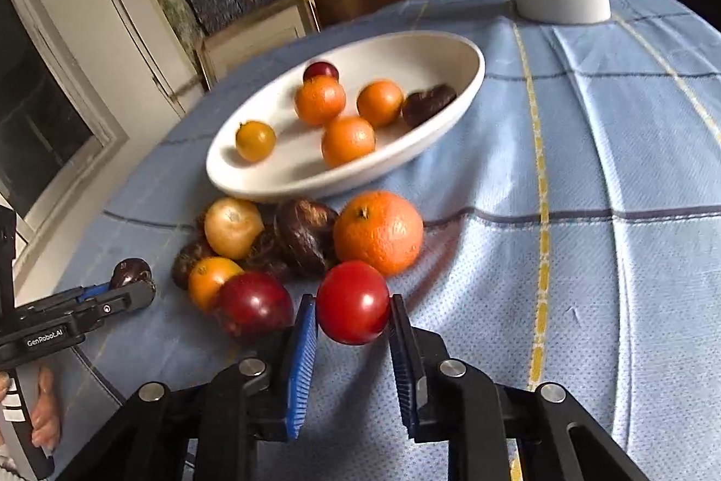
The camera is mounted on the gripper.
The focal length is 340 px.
Q1. with the white plate seen at (419, 60) as reference, is the large orange seen at (379, 228) up or down in the image
A1. Down.

Q2. Quick check: is the red fruit seen at (352, 300) too wide for fingers that open to 47 millimetres? Yes or no?
A2. No.

Q3. To place the red fruit seen at (352, 300) at the white plate seen at (419, 60), would a person move it down or up in the picture?
A3. Up.

Q4. The white plate seen at (419, 60) is the goal; which way does the large orange seen at (379, 228) move relative to the camera: farther or closer?
A4. Farther.

Q5. Compared with the red fruit seen at (352, 300), is the white plate seen at (419, 60) farther from the camera or closer to it?
A5. Farther.

